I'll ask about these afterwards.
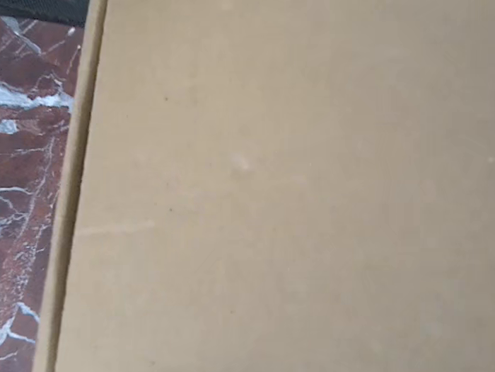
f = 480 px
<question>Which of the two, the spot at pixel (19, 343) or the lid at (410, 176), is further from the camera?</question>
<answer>spot at pixel (19, 343)</answer>
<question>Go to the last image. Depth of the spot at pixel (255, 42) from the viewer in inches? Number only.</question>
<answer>5.4</answer>
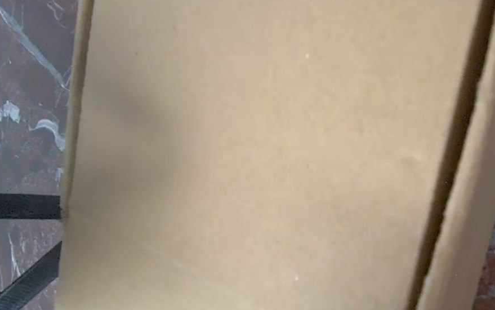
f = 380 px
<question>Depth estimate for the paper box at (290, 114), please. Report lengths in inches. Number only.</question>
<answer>3.8</answer>
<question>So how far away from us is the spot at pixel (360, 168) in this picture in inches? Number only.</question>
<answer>3.2</answer>
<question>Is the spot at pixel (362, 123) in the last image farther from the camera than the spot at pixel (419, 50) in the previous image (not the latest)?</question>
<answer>no</answer>
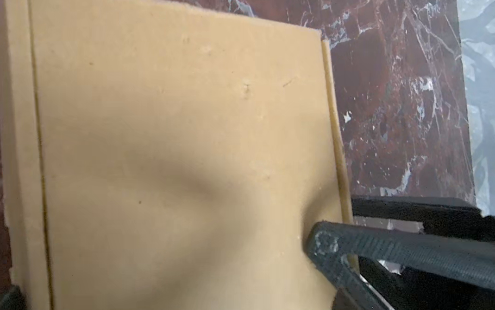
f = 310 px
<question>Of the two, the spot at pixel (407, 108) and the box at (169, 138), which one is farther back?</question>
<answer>spot at pixel (407, 108)</answer>
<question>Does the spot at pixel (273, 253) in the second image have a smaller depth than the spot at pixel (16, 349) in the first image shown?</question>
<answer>yes</answer>
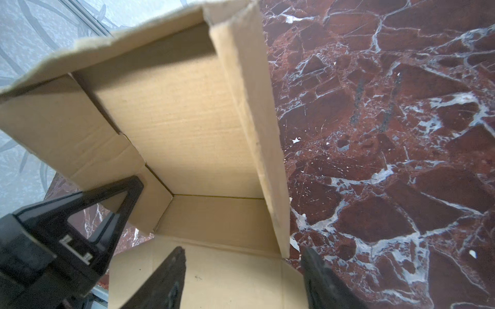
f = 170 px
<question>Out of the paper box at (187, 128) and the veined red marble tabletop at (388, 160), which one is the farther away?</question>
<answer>veined red marble tabletop</answer>
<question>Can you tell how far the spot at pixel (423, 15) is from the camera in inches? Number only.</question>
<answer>12.2</answer>
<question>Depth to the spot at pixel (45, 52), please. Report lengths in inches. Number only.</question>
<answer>22.3</answer>
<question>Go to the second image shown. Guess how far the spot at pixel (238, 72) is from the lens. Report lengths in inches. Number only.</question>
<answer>4.4</answer>
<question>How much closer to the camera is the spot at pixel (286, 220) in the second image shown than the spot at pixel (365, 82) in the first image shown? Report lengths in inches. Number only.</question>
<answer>1.2</answer>
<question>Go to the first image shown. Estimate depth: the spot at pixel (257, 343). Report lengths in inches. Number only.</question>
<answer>4.4</answer>
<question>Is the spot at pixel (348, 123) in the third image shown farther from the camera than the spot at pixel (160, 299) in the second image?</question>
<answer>yes</answer>
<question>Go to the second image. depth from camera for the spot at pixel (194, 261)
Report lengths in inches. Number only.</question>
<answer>4.6</answer>
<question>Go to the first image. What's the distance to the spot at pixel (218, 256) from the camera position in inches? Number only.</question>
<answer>4.8</answer>
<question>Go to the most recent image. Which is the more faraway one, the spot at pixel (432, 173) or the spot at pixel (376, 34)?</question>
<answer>spot at pixel (376, 34)</answer>
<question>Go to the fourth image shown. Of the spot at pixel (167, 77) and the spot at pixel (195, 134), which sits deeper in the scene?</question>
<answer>spot at pixel (195, 134)</answer>
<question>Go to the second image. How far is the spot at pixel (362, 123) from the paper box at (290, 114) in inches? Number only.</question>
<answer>0.8</answer>
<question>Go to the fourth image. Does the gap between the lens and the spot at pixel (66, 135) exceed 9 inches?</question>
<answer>no</answer>
